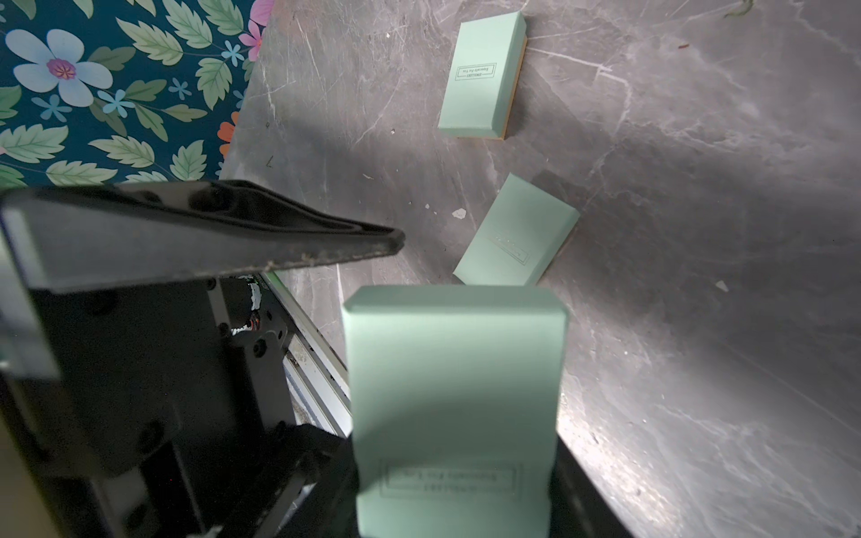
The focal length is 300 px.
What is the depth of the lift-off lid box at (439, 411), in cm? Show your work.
Real size ≈ 5.0 cm
Opposite edges: (351, 411), (557, 411)
Size in pixels = 557 - 351 = 206 px
Distance from the camera = focal length * real size / size in pixels = 300 * 5.0 / 206 = 7.3 cm
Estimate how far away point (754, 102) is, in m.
0.164
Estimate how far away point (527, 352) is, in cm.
7.1
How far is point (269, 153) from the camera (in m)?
0.444
